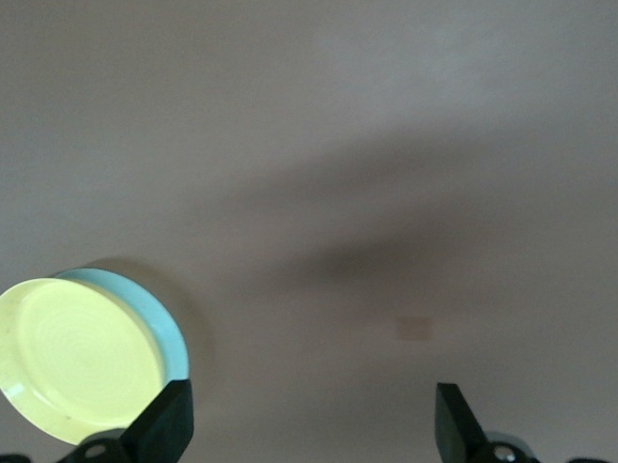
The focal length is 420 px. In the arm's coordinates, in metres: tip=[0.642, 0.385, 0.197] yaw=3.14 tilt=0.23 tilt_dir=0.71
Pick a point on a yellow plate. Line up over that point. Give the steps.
Yellow plate: pixel (81, 366)
Where the gripper would land: (369, 250)
Error right in the image ≈ -0.289 m
Error up in the image ≈ -0.126 m
Image right, in the arm's axes = (cos(yaw), sin(yaw)) = (cos(3.14), sin(3.14)) = (-1.000, 0.002)
Image up, in the arm's axes = (-sin(yaw), cos(yaw)) = (-0.002, -1.000)
Move = error right × image right + error up × image up = -0.289 × (-1.000, 0.002) + (-0.126) × (-0.002, -1.000) = (0.289, 0.125) m
New position = tip + move = (0.642, 0.385) + (0.289, 0.125) = (0.931, 0.510) m
Length of the move = √(0.289² + 0.125²) = 0.315 m
Lined up already (within 0.02 m)? 0.315 ≥ 0.02, so no
